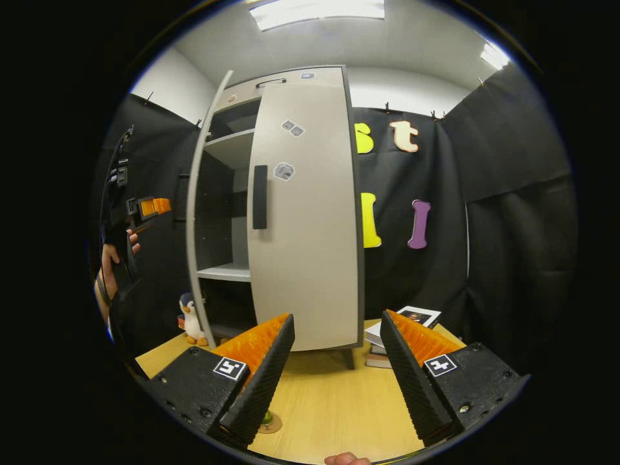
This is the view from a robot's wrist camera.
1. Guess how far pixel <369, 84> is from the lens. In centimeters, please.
107.1 centimeters
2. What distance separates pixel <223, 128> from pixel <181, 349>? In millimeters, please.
1019 millimeters
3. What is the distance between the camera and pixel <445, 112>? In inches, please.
40.2 inches
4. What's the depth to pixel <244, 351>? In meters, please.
0.091 meters
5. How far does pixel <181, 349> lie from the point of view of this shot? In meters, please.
0.593 meters
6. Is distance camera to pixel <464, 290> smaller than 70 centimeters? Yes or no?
No
